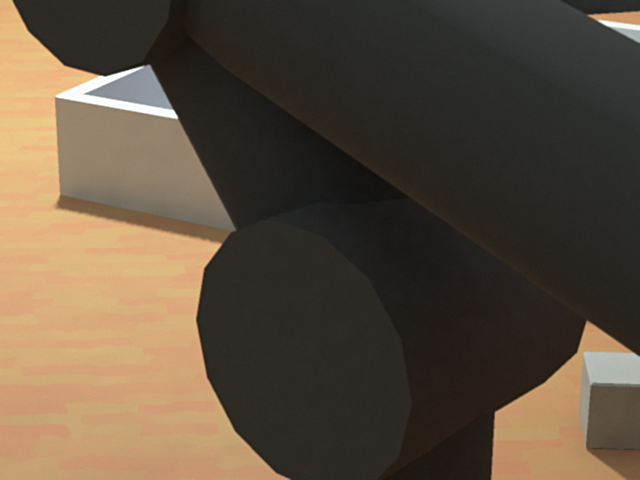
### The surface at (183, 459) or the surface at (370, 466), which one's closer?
the surface at (370, 466)

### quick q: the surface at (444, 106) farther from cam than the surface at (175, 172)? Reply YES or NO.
NO

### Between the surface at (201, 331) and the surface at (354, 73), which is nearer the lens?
the surface at (354, 73)

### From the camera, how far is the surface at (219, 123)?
645 mm

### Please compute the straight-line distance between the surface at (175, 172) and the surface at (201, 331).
514 mm

